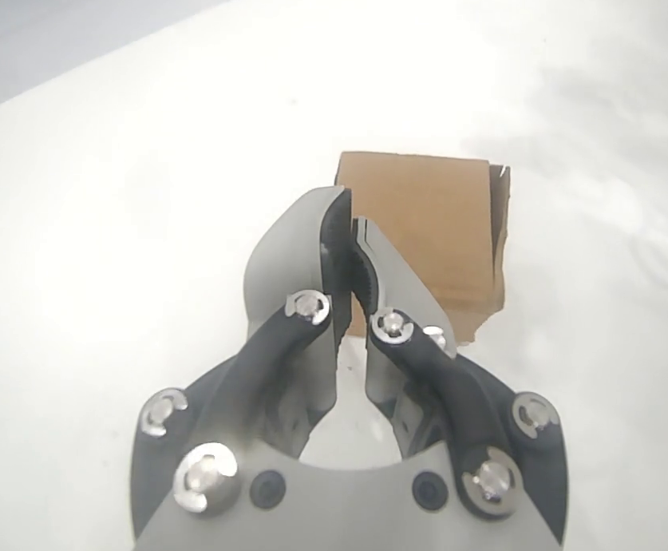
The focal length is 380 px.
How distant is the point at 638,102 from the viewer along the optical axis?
0.298m

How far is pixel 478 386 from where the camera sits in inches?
3.14

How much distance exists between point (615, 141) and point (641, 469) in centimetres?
23.8

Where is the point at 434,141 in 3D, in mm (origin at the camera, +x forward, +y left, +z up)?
(306, -84, 112)

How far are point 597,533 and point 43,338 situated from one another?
0.369 metres

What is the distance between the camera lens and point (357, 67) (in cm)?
34.8

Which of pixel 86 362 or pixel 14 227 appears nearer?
pixel 86 362

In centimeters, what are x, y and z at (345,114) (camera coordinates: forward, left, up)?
(32.9, -1.1, 14.4)

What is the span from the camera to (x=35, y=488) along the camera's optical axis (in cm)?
24.4

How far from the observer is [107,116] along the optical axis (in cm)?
36.2

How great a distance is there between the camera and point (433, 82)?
33.1 cm

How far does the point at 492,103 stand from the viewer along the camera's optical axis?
31.4 centimetres

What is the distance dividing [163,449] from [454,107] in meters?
0.332

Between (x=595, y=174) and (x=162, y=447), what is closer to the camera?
(x=162, y=447)

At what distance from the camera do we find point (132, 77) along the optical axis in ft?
1.225

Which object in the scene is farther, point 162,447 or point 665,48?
point 665,48

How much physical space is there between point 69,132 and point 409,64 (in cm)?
33.8

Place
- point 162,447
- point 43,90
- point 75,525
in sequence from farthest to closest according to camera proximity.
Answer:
point 43,90
point 75,525
point 162,447

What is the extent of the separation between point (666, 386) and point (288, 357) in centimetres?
25.4

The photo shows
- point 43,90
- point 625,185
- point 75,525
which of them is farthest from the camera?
point 43,90

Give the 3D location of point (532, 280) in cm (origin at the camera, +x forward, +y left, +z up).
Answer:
(25.4, -13.5, -0.4)

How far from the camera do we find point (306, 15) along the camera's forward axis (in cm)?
37.7

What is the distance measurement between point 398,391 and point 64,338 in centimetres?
28.1
